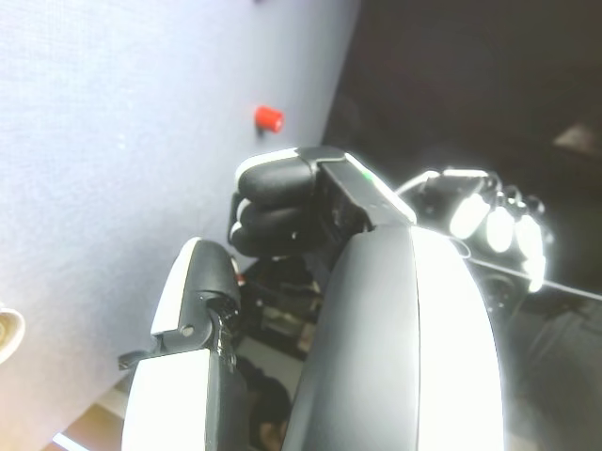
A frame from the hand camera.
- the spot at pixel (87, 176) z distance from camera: 0.193 meters.
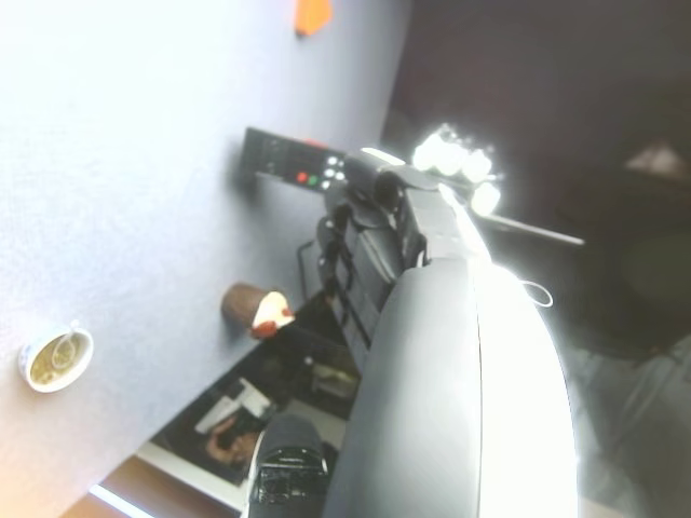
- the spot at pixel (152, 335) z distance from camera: 0.311 meters.
